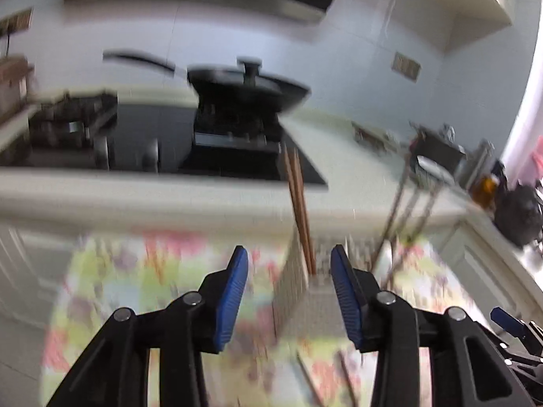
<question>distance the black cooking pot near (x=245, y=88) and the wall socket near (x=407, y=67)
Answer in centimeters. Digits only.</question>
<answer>89.6</answer>
